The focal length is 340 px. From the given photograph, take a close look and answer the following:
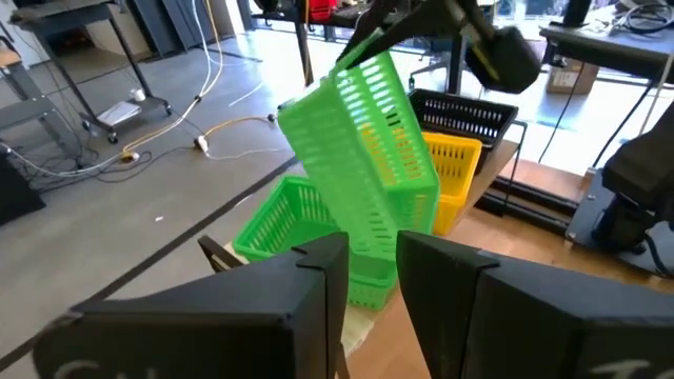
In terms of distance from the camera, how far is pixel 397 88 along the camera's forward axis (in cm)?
26.8

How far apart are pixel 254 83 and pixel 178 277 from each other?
1.971m

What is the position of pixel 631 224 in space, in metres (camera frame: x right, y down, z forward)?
(0.414, 0.047, 0.478)

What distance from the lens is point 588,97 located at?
6.752ft

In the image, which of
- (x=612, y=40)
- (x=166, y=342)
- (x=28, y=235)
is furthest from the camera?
(x=28, y=235)

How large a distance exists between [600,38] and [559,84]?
4.772 feet

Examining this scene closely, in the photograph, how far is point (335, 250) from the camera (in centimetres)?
8.8

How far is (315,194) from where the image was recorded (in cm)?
38.8

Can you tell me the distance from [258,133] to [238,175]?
1.491 feet

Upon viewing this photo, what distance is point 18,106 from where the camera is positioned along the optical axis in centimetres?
183.8

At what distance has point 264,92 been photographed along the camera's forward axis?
2771 millimetres

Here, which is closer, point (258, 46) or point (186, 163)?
point (186, 163)

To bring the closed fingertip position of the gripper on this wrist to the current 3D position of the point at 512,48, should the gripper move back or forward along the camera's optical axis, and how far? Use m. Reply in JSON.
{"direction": "forward", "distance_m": 0.125}

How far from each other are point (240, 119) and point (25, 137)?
4.397ft

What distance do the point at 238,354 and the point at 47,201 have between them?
2.470 metres

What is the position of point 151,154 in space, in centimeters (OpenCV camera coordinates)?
(-121.0, -24.0, 216.9)

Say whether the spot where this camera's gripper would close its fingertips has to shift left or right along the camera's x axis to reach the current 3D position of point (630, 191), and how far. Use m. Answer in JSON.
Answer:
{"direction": "right", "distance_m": 0.374}

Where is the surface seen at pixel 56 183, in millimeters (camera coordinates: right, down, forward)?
(-1673, -47, 1985)

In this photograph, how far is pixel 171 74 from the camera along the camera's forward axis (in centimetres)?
308.2

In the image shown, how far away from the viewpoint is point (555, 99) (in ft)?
6.821

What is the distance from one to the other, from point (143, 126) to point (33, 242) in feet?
3.407

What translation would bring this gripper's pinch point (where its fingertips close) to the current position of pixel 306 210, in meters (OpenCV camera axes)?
(-0.049, 0.002, 0.293)

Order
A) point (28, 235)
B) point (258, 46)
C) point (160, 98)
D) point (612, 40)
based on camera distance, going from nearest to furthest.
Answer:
1. point (612, 40)
2. point (28, 235)
3. point (160, 98)
4. point (258, 46)

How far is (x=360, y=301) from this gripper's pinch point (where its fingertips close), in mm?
214

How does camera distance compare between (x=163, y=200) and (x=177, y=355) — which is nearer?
(x=177, y=355)

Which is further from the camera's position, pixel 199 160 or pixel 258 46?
pixel 258 46

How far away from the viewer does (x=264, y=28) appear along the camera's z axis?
3.976 metres
